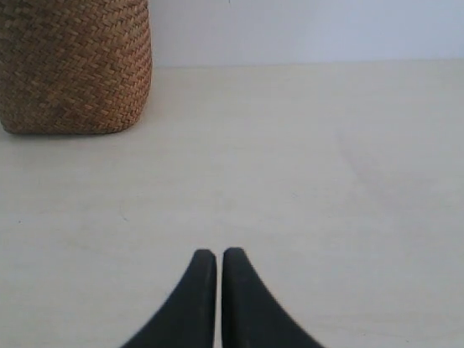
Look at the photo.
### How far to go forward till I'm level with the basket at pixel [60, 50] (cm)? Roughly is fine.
35 cm

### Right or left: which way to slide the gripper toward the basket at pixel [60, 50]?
left

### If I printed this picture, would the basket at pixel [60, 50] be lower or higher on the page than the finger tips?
higher

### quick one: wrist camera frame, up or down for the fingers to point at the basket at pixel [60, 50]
up

